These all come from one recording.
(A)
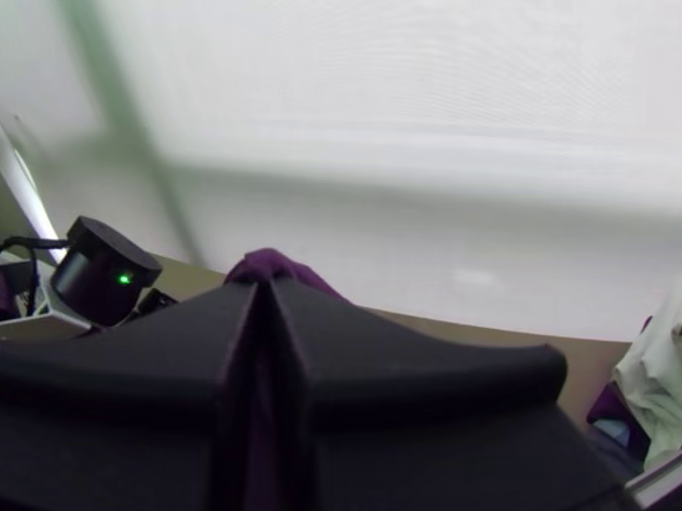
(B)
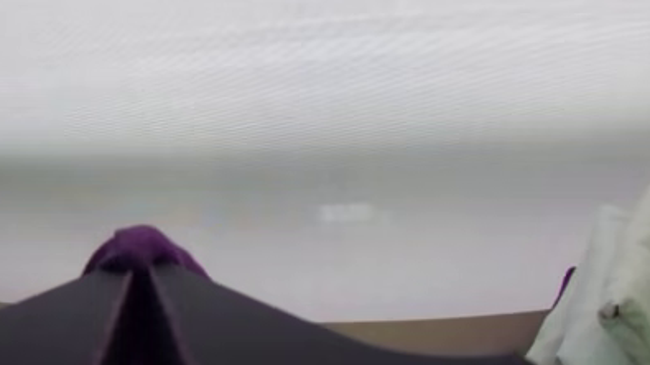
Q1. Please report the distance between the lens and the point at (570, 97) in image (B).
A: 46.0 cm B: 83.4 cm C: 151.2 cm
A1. A: 46.0 cm

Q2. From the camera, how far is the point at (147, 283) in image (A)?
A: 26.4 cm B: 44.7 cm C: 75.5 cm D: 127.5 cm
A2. A: 26.4 cm

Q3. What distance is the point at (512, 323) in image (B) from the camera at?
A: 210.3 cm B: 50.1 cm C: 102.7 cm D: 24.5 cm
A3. B: 50.1 cm

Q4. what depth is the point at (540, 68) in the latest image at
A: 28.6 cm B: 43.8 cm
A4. B: 43.8 cm

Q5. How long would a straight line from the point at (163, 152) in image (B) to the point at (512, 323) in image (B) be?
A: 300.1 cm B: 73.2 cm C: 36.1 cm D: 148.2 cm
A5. C: 36.1 cm

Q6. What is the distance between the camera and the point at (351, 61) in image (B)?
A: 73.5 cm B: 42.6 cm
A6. B: 42.6 cm

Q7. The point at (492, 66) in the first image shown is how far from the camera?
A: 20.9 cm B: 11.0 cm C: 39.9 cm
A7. C: 39.9 cm

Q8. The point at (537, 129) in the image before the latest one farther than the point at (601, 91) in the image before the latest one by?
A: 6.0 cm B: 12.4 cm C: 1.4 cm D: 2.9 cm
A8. A: 6.0 cm

